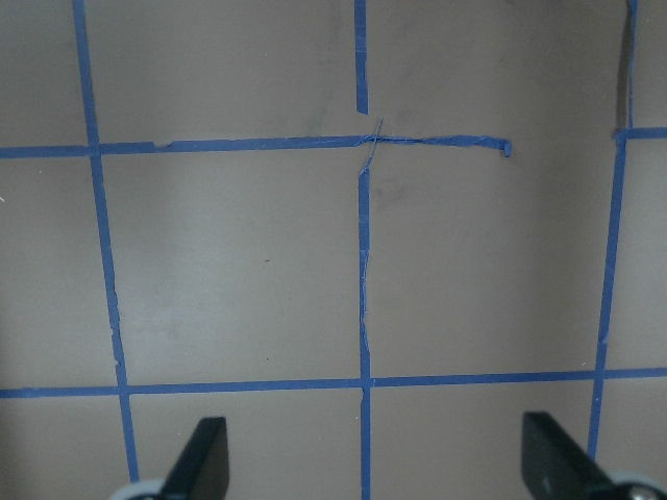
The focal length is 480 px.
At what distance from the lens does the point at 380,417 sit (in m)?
0.494

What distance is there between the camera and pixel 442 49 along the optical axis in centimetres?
42.4

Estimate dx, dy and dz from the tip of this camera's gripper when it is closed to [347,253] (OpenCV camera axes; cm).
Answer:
(0.0, -5.6, 29.9)

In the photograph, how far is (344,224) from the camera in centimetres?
45.4

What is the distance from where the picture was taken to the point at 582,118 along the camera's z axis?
43.7 centimetres

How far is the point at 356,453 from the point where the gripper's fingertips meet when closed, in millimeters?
375

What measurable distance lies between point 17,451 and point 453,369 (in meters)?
0.457

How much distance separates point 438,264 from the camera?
0.463 m

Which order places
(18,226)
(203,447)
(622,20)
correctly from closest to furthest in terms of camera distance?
(203,447)
(622,20)
(18,226)

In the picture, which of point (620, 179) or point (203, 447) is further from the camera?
point (620, 179)

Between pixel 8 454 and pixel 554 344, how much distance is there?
1.869ft

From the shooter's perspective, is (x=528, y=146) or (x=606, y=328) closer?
(x=528, y=146)

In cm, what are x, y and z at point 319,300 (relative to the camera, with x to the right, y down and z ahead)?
(-1.5, 4.7, 46.8)

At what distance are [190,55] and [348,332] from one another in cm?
29.2

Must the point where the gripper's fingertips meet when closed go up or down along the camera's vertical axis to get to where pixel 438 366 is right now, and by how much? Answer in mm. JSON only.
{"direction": "down", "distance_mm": 57}

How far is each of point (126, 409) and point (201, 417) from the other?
76mm

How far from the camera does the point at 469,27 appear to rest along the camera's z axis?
0.420m

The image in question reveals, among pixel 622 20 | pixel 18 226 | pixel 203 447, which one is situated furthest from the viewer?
pixel 18 226

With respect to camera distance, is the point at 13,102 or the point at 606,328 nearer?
the point at 13,102

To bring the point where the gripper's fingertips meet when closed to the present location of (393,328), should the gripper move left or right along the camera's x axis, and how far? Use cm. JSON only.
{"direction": "right", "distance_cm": 4.5}

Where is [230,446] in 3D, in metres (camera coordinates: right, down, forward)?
(-0.108, 0.201, 0.499)

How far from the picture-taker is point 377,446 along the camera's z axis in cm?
50.1

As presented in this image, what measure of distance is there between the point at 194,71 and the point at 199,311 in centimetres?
22.2

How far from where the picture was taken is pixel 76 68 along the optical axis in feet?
1.387

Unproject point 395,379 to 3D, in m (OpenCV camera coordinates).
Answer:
(0.061, 0.128, 0.486)

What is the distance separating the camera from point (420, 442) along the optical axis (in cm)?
50.1

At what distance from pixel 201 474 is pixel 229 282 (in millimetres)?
354
